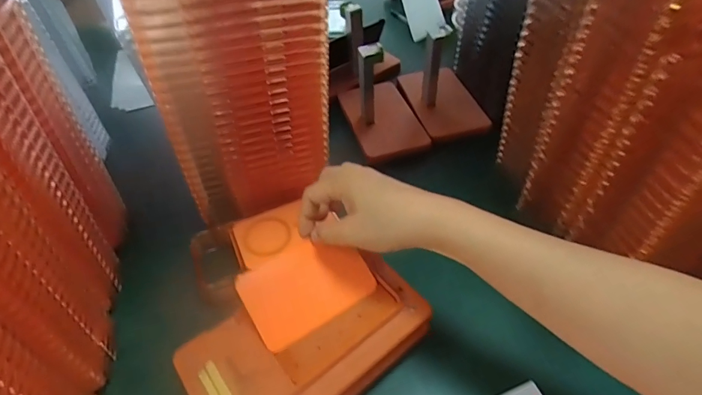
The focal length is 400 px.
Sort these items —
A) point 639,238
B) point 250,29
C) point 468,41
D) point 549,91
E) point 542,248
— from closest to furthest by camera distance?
point 542,248
point 639,238
point 250,29
point 549,91
point 468,41

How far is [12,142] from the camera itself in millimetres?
304

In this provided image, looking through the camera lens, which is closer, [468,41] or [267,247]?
[267,247]

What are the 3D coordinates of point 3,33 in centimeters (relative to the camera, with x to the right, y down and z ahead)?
(-27.7, -13.1, 32.0)

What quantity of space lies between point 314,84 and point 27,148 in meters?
0.26

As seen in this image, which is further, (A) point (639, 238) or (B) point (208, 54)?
(B) point (208, 54)

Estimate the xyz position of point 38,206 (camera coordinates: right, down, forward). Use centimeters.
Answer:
(-25.2, 0.8, 32.5)

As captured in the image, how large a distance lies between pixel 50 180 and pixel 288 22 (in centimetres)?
24.8

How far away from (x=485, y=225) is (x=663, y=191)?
127mm

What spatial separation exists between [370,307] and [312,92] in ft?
0.75

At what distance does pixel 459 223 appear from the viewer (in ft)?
0.92

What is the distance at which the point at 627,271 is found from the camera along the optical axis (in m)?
0.24

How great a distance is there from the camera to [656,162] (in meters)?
0.28

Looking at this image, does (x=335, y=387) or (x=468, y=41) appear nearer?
(x=335, y=387)

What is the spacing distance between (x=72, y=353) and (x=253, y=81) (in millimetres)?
286

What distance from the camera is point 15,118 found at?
31.3 cm

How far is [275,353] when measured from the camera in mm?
329

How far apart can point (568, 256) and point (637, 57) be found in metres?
0.16

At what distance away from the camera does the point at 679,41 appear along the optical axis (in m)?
0.29

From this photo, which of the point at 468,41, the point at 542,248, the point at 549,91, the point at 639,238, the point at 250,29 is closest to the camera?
the point at 542,248

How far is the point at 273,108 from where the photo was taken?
40.9 centimetres

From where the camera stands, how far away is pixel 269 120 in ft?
1.37

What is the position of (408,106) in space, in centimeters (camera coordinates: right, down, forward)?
(9.2, -14.5, 64.1)
